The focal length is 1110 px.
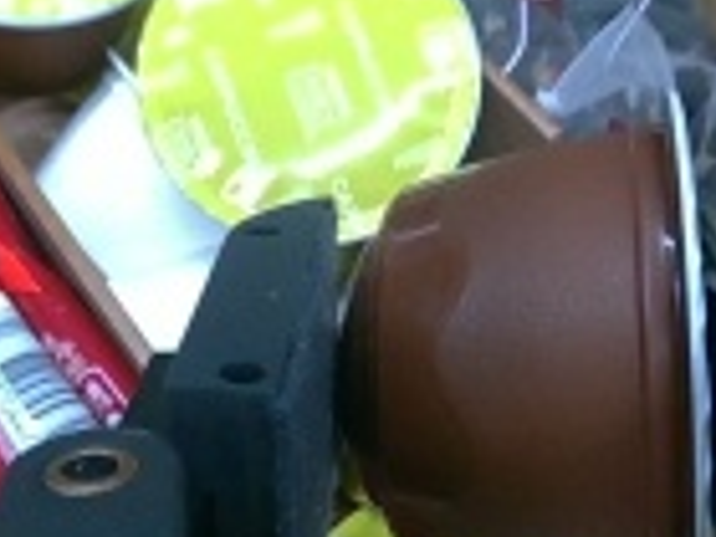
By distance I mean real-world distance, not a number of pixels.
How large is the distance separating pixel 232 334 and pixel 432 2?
108mm

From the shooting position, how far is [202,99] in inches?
6.89

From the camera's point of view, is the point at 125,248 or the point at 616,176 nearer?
the point at 616,176

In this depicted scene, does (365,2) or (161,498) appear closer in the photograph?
(161,498)

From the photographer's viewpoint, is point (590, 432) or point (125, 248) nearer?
point (590, 432)

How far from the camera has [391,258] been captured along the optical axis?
9.7 cm

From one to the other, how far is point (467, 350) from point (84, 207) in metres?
0.13

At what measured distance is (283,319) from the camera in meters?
0.08

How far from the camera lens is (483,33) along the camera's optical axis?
0.20 m

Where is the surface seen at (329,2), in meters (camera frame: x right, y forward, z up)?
(-0.004, 0.177, 0.042)

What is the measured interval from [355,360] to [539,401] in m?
0.02

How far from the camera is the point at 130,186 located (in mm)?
197

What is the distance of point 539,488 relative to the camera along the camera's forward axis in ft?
0.29

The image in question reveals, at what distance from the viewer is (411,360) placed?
3.64 inches

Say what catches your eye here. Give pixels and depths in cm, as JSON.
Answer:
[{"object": "brown plastic coffee capsule", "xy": [539, 370], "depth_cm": 8.8}]

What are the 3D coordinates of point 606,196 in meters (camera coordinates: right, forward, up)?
(0.021, 0.092, 0.006)

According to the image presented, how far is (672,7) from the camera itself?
0.22 m
